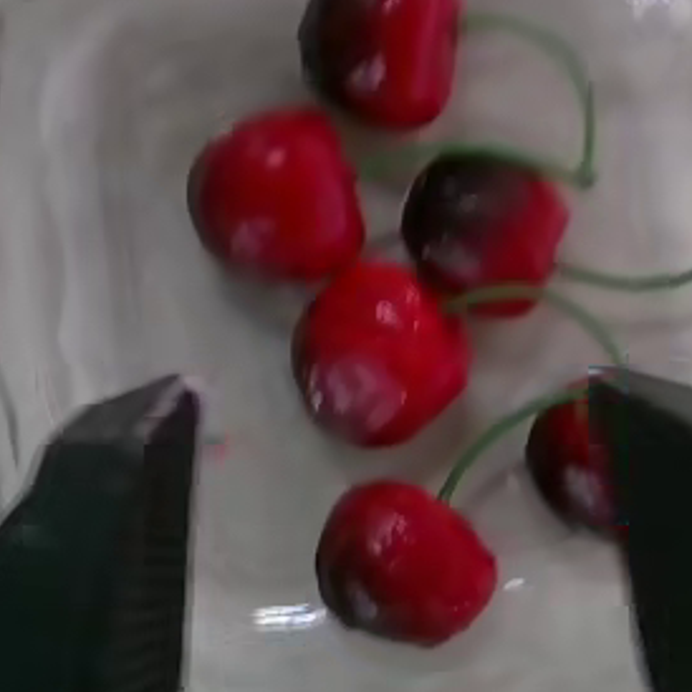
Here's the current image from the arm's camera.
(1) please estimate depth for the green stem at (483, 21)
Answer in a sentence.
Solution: In camera coordinates, the green stem at (483, 21) has a depth of 19.4 centimeters.
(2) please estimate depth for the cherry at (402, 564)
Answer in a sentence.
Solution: In camera coordinates, the cherry at (402, 564) has a depth of 17.1 centimeters.
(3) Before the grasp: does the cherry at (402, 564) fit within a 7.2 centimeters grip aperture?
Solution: yep
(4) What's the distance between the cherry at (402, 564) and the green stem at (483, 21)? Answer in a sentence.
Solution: The 3D distance between the cherry at (402, 564) and the green stem at (483, 21) comes to 10.5 centimeters.
